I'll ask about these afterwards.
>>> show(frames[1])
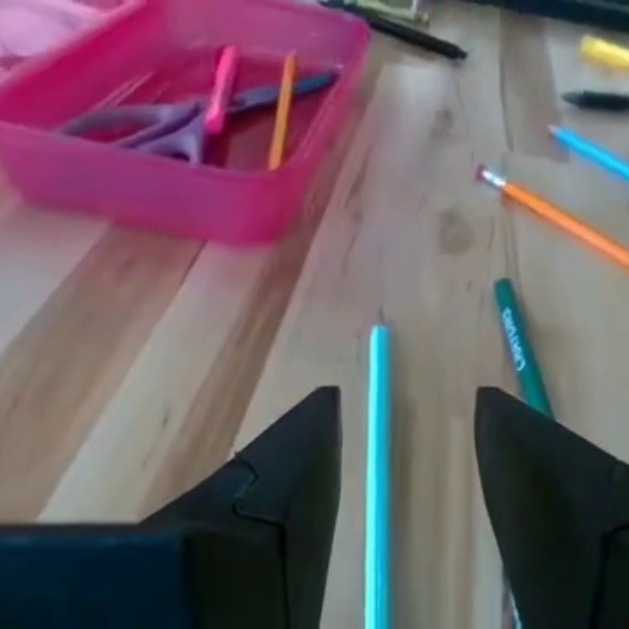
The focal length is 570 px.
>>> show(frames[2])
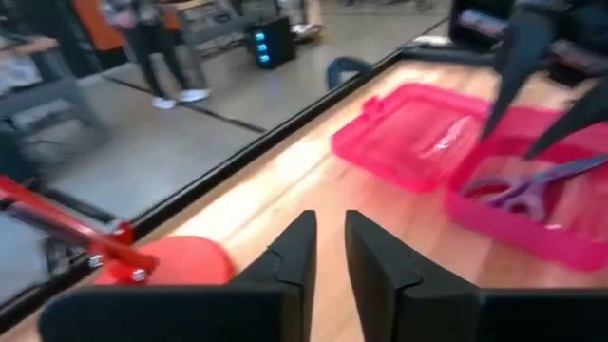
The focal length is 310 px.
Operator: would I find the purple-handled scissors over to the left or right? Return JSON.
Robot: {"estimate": "right"}
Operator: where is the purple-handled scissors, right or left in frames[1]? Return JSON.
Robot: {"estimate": "left"}
